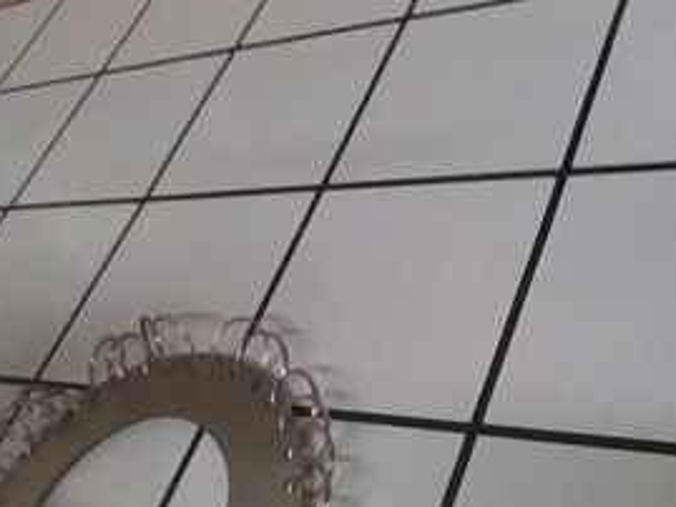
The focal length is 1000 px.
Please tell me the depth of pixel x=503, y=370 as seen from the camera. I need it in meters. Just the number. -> 0.292
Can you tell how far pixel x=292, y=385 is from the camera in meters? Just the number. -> 0.330
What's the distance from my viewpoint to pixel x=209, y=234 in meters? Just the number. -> 0.409
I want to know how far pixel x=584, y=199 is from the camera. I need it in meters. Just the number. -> 0.323
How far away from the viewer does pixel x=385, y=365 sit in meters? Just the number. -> 0.316
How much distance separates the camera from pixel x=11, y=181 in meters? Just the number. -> 0.528
